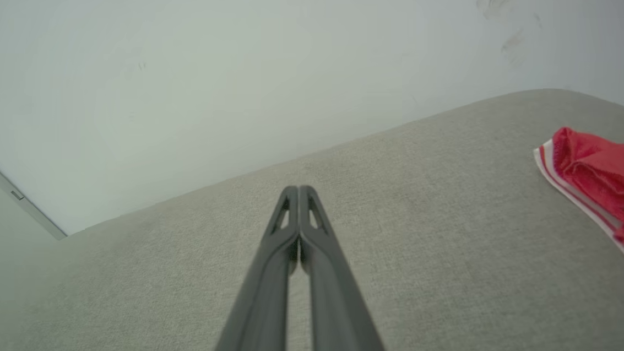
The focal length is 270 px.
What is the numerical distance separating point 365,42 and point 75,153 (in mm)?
816

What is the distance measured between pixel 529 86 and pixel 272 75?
557 mm

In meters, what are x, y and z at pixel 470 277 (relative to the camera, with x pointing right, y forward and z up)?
(0.115, 0.201, -0.075)

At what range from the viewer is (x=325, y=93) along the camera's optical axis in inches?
24.18

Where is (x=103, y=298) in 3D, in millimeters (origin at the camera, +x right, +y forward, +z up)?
(-258, 310, -153)

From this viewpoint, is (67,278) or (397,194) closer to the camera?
(397,194)

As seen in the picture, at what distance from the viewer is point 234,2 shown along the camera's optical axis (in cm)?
52.5

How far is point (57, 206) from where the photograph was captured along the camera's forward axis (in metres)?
0.813

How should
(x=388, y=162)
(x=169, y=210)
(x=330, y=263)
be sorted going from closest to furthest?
(x=330, y=263)
(x=388, y=162)
(x=169, y=210)

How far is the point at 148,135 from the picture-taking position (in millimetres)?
676

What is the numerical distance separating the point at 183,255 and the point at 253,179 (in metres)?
0.175

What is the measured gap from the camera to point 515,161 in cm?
28.3

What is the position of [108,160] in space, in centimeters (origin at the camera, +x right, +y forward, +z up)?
(-57.1, 71.6, 4.2)

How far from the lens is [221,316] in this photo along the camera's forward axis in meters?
0.235

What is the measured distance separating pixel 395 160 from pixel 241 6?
0.438m

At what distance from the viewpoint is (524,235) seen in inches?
8.44

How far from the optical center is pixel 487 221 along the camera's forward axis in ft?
0.768

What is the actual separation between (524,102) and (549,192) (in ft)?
0.724

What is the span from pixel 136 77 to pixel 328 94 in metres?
0.447

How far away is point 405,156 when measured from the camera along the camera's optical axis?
0.356 meters

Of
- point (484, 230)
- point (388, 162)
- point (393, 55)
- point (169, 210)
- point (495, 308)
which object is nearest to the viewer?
point (495, 308)

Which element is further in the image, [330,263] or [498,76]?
[498,76]

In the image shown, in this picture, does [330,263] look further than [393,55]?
No
